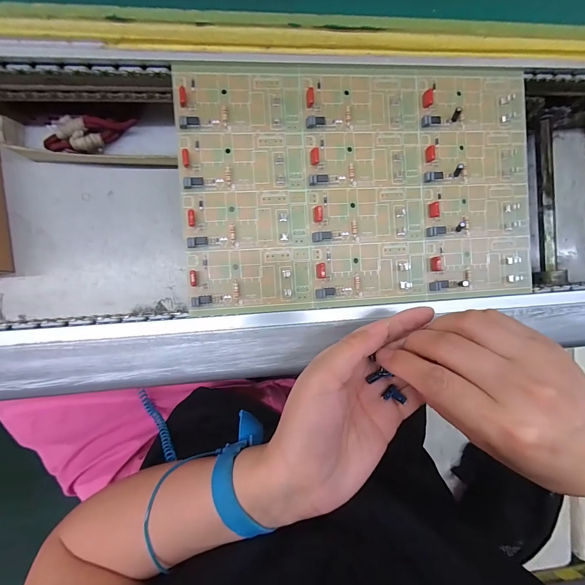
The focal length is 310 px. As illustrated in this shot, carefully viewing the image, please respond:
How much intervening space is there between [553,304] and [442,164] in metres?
0.151

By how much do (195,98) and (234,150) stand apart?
4.6cm

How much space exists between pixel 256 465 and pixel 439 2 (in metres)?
0.507

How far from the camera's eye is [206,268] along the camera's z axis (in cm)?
24.0

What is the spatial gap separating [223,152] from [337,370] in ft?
0.594

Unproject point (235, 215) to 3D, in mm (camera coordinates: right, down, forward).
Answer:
(-44, -60, 243)

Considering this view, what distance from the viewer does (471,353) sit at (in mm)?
169

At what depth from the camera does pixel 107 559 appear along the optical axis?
0.694 ft

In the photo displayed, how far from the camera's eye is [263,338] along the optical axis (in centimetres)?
23.7

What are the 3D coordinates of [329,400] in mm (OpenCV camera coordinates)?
(20, 60, 173)

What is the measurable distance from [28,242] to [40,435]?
24.4cm

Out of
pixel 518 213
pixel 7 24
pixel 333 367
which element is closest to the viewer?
pixel 333 367

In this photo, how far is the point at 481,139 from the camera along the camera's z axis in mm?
264

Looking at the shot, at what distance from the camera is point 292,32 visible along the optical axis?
229 millimetres

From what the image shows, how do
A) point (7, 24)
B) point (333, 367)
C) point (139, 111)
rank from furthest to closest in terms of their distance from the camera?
point (139, 111)
point (7, 24)
point (333, 367)

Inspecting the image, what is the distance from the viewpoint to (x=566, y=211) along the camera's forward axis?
15.25 inches

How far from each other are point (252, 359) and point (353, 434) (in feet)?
0.287

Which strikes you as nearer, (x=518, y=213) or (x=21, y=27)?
(x=21, y=27)

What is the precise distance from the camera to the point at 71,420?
38.8 centimetres

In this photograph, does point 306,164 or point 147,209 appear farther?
point 147,209

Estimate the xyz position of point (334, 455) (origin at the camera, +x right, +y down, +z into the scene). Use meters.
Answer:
(0.024, 0.094, 0.180)

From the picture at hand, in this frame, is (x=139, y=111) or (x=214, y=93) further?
(x=139, y=111)

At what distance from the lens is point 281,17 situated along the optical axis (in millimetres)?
225
